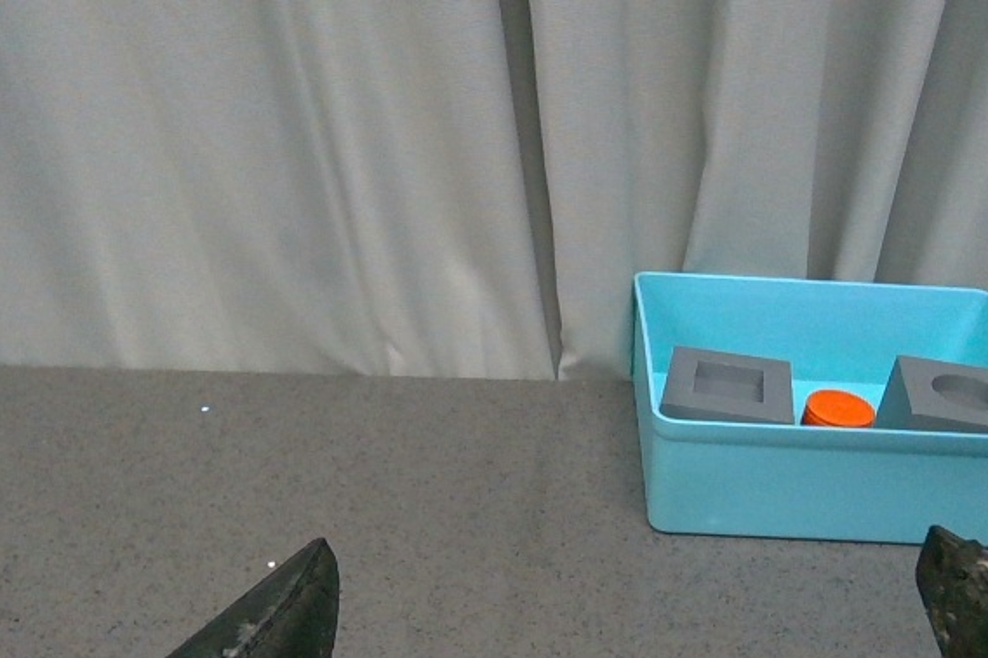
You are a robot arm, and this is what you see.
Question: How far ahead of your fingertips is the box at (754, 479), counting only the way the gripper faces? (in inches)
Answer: Around 11.6 in

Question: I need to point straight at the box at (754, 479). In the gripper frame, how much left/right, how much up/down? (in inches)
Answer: 4.7 in right, then 7.4 in down

